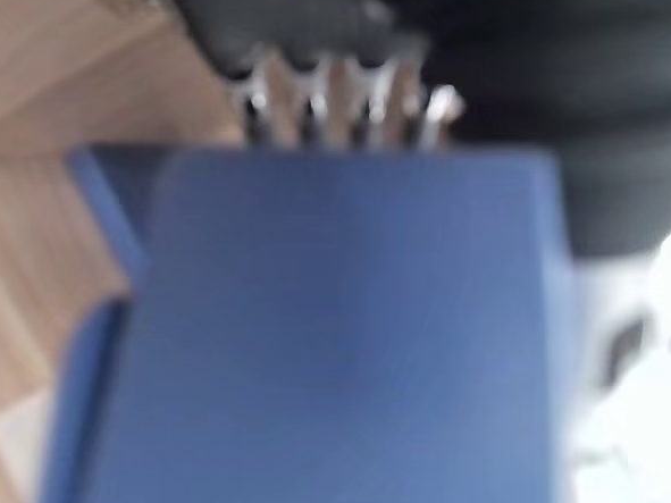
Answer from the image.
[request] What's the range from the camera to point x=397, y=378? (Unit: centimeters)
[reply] Maybe 5.8 cm.
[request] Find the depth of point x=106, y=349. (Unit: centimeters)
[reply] Point x=106, y=349 sits about 7.0 cm away.
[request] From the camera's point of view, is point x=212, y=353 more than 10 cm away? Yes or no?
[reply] No.
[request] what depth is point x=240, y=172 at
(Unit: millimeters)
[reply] Estimated at 72 mm.
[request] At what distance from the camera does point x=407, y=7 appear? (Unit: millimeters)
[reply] I'd say 71 mm.
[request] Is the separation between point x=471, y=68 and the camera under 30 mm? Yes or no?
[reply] No.
